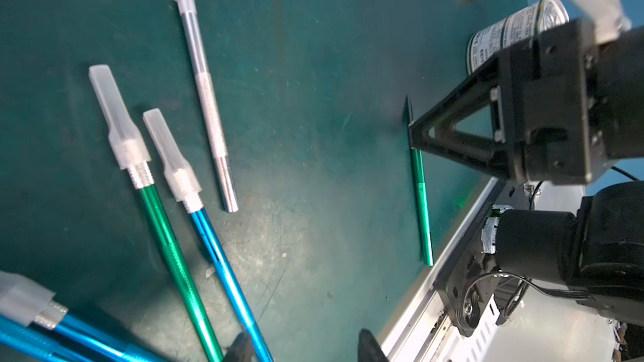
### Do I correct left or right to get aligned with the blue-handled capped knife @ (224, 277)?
Left!

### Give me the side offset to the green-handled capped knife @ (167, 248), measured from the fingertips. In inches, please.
For the green-handled capped knife @ (167, 248): 2.5 inches left.

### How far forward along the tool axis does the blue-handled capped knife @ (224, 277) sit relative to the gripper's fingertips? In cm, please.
4.3 centimeters in the pointing direction.

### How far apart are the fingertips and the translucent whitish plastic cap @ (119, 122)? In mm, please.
My estimate: 109 millimeters.

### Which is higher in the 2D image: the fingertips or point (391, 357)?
The fingertips are higher in the 2D image.

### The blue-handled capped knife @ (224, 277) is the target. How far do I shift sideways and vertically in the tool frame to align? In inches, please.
The in-plane displacement from the gripper axis to the blue-handled capped knife @ (224, 277) amounts to 1.6 inches left and 0.9 inches down.

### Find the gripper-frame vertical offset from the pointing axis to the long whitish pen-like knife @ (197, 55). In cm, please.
In the gripper frame, the vertical correction needed to align with the long whitish pen-like knife @ (197, 55) is 7.3 centimeters up.

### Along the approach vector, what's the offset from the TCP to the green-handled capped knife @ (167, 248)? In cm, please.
Still 3.9 centimeters.

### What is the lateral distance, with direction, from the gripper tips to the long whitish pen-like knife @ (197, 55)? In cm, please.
5.3 centimeters left or so.

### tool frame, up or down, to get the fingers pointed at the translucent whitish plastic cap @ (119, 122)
To aim directly at the translucent whitish plastic cap @ (119, 122), the end effector must shift, in its own frame, up.

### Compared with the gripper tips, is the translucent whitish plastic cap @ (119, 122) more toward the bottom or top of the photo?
The translucent whitish plastic cap @ (119, 122) is closer to the top edge than the gripper tips.

